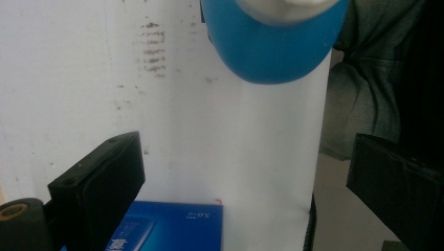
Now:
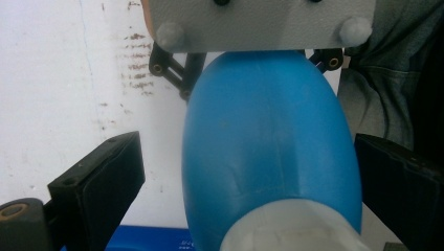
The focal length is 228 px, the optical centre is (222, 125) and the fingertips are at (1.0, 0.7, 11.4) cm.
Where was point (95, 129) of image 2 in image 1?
[112, 108]
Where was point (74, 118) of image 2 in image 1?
[93, 99]
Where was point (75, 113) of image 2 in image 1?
[94, 94]
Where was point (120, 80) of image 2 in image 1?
[136, 63]
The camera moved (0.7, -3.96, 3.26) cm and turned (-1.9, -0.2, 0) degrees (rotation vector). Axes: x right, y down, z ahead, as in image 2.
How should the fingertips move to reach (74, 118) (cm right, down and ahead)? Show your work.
Match in image 1: (93, 99)
Lens distortion: small
Corrected for the turn = (93, 99) rotated by (1.9, 0.2, 0) degrees = (93, 91)
Parallax in y = 91 − 118 = -27 px
Pixels from centre = 91 − 125 = -34 px
Depth = (focal length × move down − pixels from centre × move ahead) / parallax = (228 × (-3.96) − (-34) × 3.26) / (-27) = (-902.88 − (-110.84)) / (-27) = -792.04 / (-27) = 29.3 cm
Right of the camera = (x − centre x) × depth / focal length = (74 − 222) × 29.3 / 228 = -19.0 cm
Down from the camera = (y − centre y) × depth / focal length = (118 − 125) × 29.3 / 228 = -0.9 cm
Offset = (right, down, depth) − fingertips = (-19.0, -0.9, 29.3) − (1.0, 0.7, 11.4) = (-20.0, -1.6, 17.9) cm
Would closing now pinch that exact spot? no
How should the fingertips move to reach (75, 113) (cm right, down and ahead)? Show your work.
Match in image 1: (94, 94)
Lens distortion: small
Corrected for the turn = (94, 94) rotated by (1.9, 0.2, 0) degrees = (94, 86)
Parallax in y = 86 − 113 = -27 px
Pixels from centre = 86 − 125 = -39 px
Depth = (focal length × move down − pixels from centre × move ahead) / parallax = (228 × (-3.96) − (-39) × 3.26) / (-27) = (-902.88 − (-127.14)) / (-27) = -775.74 / (-27) = 28.7 cm
Right of the camera = (x − centre x) × depth / focal length = (75 − 222) × 28.7 / 228 = -18.5 cm
Down from the camera = (y − centre y) × depth / focal length = (113 − 125) × 28.7 / 228 = -1.5 cm
Offset = (right, down, depth) − fingertips = (-18.5, -1.5, 28.7) − (1.0, 0.7, 11.4) = (-19.5, -2.2, 17.3) cm
Would closing now pinch that exact spot? no
